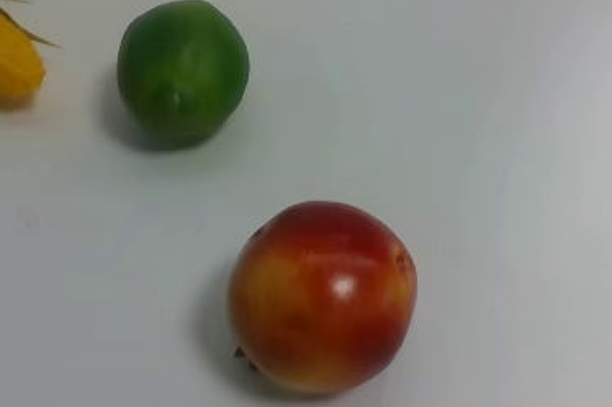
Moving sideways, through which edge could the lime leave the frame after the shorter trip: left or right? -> left
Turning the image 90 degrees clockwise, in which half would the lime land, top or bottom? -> top
